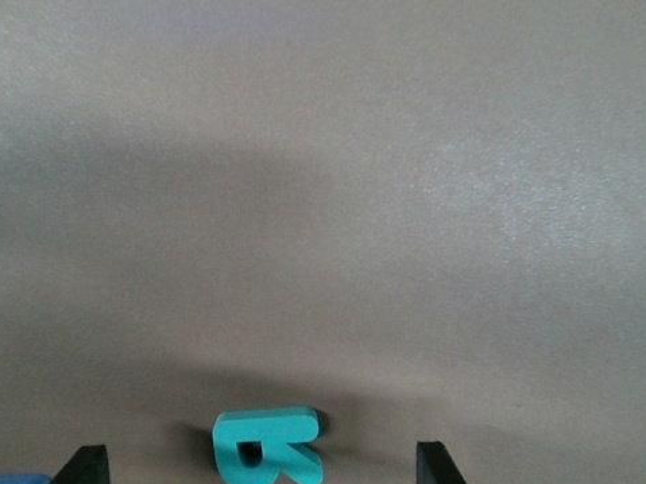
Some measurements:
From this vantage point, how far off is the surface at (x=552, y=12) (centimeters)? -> 16.1 centimeters
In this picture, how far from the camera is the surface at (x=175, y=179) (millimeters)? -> 162 millimeters
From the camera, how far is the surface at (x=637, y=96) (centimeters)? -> 16.5 centimeters
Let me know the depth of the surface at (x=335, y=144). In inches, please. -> 6.4 inches
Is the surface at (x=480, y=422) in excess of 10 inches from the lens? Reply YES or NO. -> NO
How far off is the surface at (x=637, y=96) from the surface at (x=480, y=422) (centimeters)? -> 11.4 centimeters
